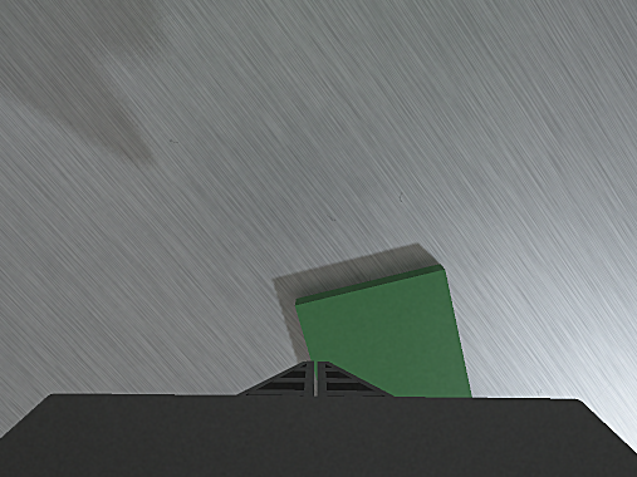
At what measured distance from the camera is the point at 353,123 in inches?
7.63

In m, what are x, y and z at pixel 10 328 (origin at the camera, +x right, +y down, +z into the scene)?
(-0.155, 0.045, 0.222)

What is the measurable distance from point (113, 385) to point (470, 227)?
195 millimetres

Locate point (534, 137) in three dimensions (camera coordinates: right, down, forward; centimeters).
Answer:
(9.5, -4.4, 19.3)

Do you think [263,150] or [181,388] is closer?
[263,150]

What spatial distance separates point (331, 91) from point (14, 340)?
0.199 m

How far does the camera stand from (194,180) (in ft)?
0.661

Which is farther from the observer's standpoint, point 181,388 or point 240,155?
point 181,388

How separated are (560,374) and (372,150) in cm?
14.6

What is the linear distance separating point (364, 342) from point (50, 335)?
15.7cm

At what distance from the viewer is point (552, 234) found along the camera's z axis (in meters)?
0.203

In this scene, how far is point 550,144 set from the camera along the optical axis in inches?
7.61

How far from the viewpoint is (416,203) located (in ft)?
0.660

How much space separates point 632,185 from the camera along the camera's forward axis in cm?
19.6

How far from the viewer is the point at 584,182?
197 millimetres

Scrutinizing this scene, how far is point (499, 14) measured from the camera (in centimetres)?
18.2

